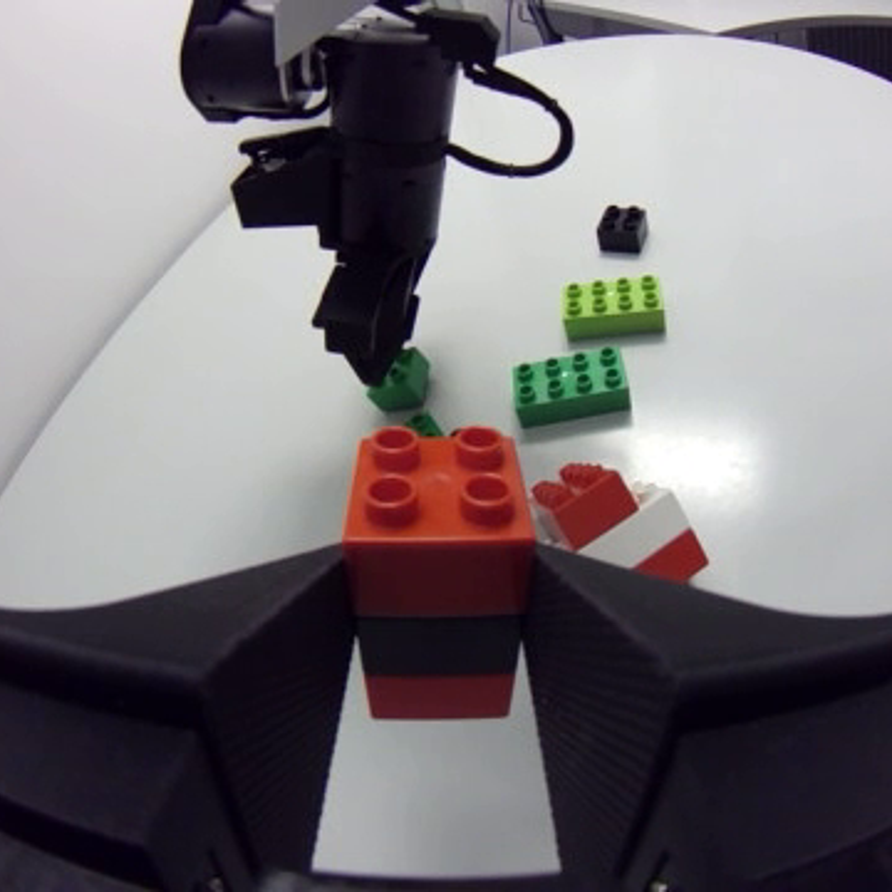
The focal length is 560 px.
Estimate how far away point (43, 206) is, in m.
0.51
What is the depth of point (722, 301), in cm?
32.3
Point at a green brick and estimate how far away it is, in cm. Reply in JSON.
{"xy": [568, 385], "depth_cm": 30.1}
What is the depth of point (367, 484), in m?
0.10
